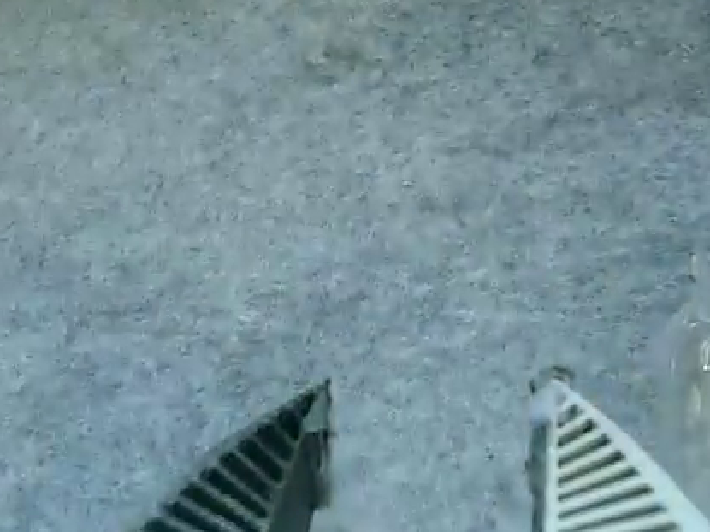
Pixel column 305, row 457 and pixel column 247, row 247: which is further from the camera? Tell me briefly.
Pixel column 247, row 247 is further.
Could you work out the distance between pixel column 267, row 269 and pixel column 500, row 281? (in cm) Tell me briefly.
Best guess: 7.3 centimeters.
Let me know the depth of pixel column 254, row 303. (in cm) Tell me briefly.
Looks like 24.3 centimeters.
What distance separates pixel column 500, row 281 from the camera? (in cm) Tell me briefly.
22.7 centimeters or so.
